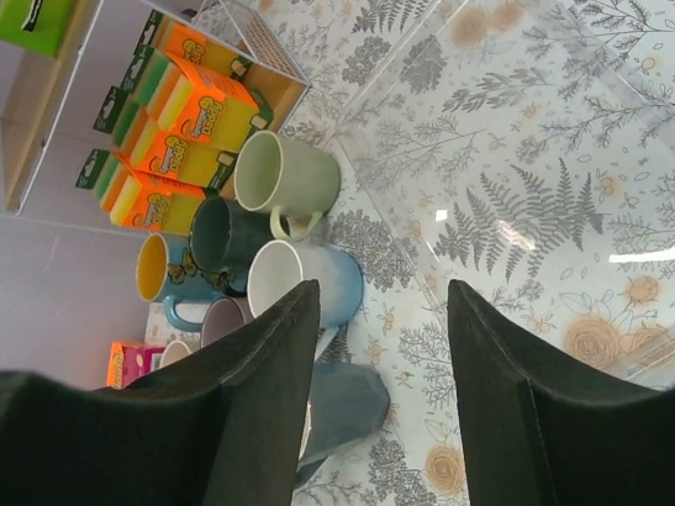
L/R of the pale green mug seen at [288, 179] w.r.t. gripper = left
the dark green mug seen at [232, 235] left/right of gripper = left
